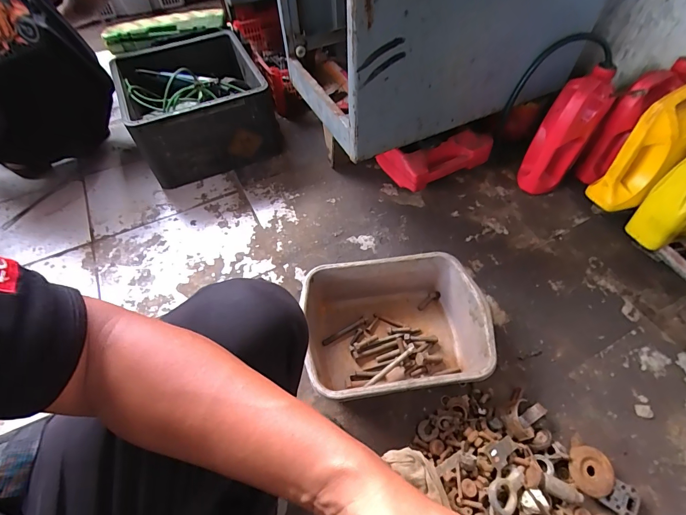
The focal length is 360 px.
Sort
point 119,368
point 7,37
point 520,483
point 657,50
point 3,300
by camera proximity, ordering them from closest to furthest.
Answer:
point 3,300, point 119,368, point 520,483, point 7,37, point 657,50

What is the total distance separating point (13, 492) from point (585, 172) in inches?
44.82

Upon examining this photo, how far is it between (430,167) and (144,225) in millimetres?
729

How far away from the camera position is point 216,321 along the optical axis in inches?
12.33

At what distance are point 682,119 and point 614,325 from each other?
0.423 meters

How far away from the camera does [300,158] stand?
1025 mm

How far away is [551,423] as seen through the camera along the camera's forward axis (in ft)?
2.100

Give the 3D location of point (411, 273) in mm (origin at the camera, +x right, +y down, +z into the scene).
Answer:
(144, 33, 750)

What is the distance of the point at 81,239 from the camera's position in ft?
2.815

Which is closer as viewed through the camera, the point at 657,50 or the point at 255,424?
the point at 255,424

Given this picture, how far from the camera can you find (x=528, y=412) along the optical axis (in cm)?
62.9

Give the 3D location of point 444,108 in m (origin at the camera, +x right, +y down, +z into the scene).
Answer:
(0.215, -0.318, 0.754)

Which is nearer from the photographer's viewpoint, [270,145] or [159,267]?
[159,267]

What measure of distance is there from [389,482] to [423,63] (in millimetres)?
661

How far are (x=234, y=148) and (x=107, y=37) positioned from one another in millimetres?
679

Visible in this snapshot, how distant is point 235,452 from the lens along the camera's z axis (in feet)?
0.737

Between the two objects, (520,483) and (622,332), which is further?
(622,332)

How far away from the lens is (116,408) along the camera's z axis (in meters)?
0.239

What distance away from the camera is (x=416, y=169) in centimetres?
86.8

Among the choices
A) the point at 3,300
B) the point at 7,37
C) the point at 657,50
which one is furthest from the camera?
the point at 657,50

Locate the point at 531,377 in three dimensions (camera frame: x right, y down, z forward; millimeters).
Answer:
(364, 232, 685)

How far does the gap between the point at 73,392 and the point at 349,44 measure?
55.3cm

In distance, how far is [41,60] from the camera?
741 millimetres
